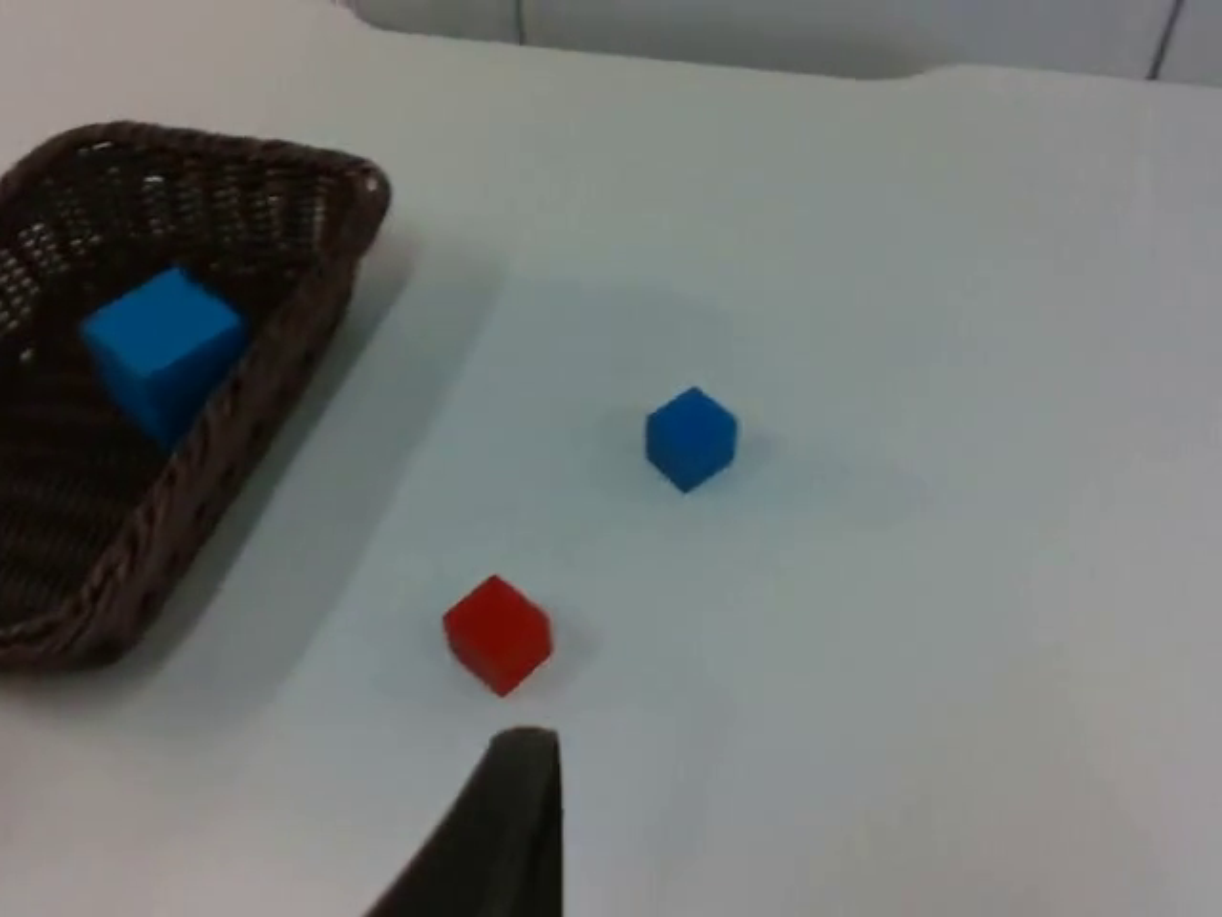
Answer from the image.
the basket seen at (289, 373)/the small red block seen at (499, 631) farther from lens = basket
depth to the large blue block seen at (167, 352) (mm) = 491
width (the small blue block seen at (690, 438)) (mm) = 42
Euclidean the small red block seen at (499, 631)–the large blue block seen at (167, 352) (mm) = 190
